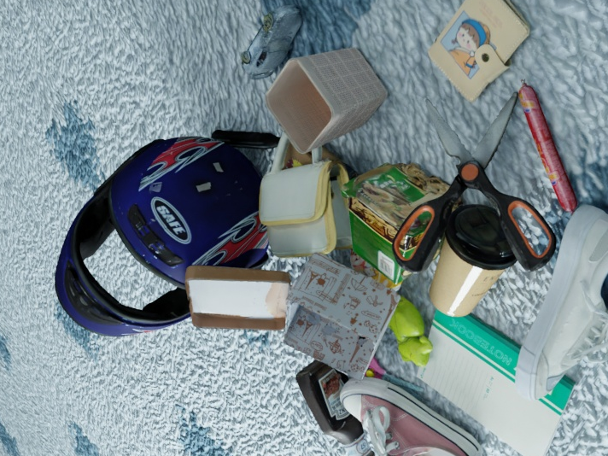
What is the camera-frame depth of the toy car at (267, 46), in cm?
103.3
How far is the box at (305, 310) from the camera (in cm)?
103.8
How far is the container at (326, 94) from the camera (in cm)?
95.8
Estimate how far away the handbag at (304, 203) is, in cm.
103.3
